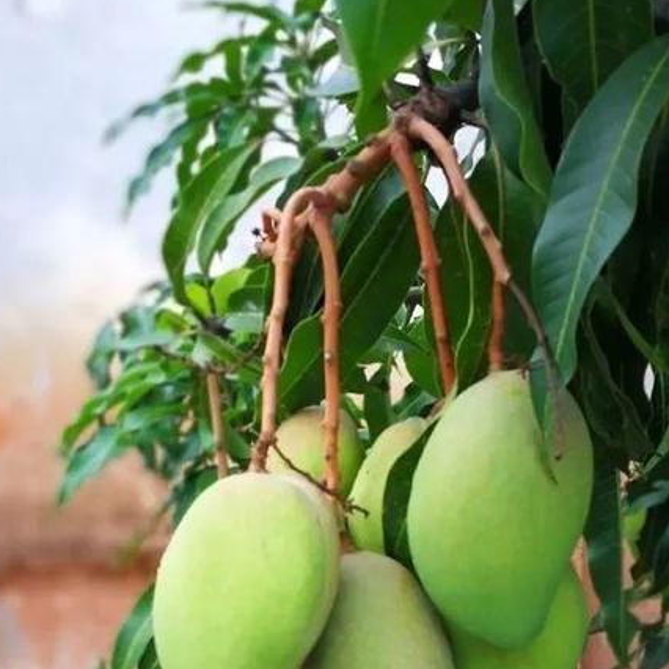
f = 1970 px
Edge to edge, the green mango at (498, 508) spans 0.087 meters.
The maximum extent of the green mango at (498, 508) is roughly 0.135 meters.
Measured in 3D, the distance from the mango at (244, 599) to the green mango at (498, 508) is 0.134 meters.
